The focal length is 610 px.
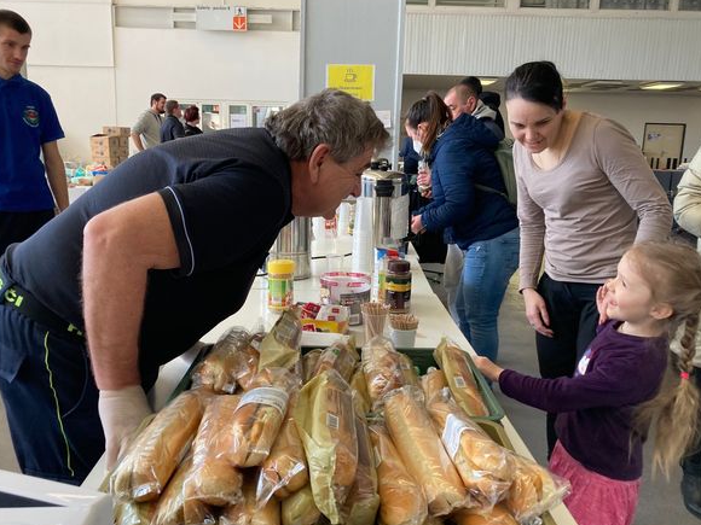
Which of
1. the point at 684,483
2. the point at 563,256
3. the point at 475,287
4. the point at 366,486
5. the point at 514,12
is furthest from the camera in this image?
the point at 514,12

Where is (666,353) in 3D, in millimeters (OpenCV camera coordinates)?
(736, 212, 1443)

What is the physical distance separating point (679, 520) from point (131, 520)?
2262mm

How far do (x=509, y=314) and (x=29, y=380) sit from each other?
13.5 feet

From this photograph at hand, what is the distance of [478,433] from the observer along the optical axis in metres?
0.83

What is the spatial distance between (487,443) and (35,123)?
2728mm

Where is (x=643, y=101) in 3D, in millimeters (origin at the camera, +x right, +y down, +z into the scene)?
(5642, -3095, 12001)

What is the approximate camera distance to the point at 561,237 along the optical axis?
1.99 metres

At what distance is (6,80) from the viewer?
2.65 meters

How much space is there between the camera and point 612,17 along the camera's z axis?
1014cm

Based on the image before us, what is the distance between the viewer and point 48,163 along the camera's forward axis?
2946 millimetres

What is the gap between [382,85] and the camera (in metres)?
3.43

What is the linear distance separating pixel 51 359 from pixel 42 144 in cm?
204

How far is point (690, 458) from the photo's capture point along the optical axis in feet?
7.68

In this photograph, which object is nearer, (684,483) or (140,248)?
(140,248)

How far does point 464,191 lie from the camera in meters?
2.73

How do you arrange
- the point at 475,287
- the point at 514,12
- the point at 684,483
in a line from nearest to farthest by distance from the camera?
the point at 684,483 → the point at 475,287 → the point at 514,12

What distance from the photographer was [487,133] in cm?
275

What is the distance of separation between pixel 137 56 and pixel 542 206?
33.0ft

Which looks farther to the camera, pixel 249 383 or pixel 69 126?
pixel 69 126

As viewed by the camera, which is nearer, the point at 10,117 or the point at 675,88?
the point at 10,117

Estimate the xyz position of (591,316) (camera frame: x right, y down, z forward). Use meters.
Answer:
(0.75, 0.17, 1.91)

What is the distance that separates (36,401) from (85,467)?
173 millimetres
